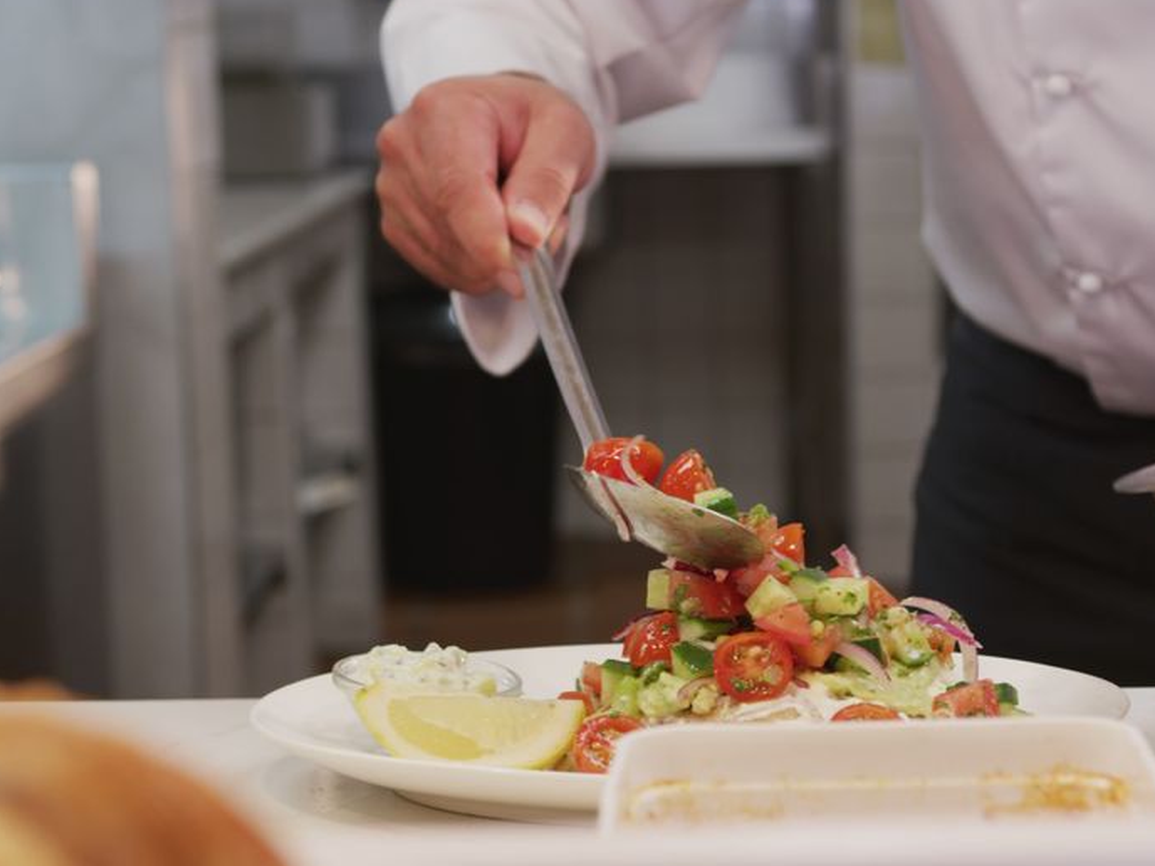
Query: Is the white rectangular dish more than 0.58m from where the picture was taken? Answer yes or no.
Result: yes
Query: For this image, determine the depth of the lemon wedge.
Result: 1.08m
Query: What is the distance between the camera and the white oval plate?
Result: 1.03m
